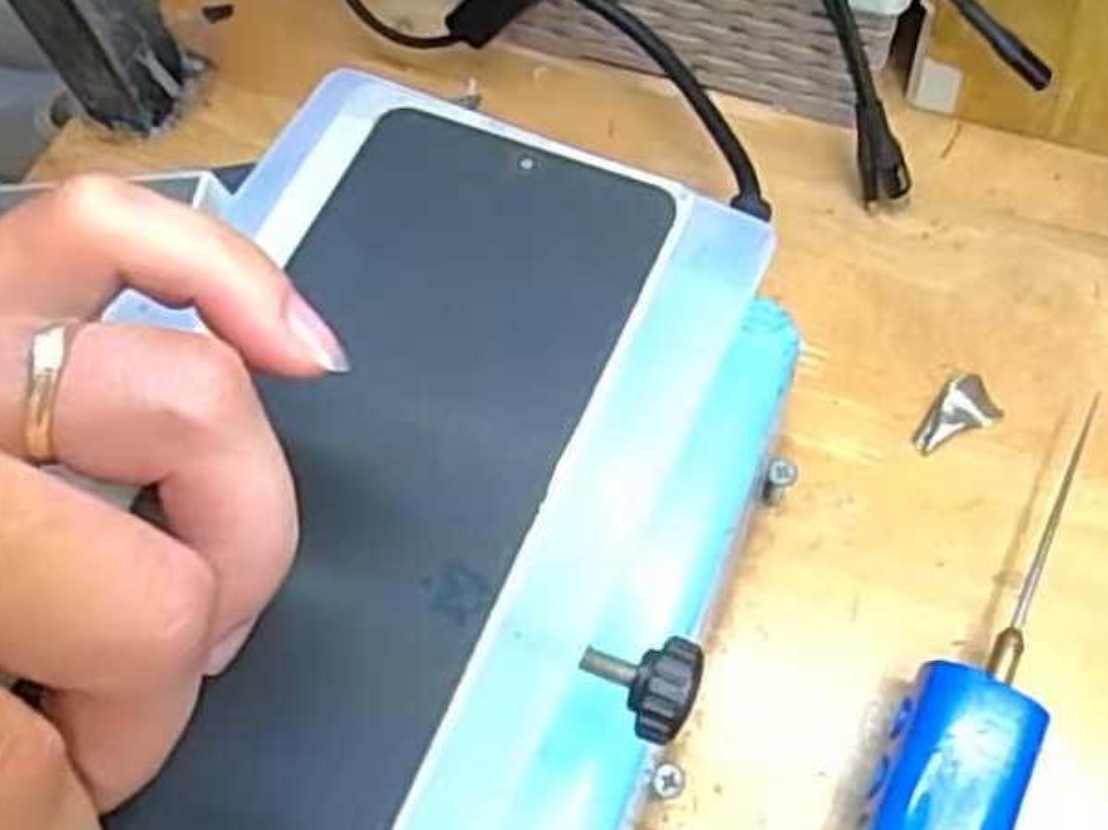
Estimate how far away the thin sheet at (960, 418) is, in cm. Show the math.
Endpoints: (911, 442), (995, 403)
Real span: about 2.9 cm
Span in the image = sqrt((995 - 911)^2 + (442 - 403)^2) = 93 px
Focal length: about 1160 px
Depth = focal length * real span / span in the image = 1160 * 2.9 / 93 = 36.2 cm
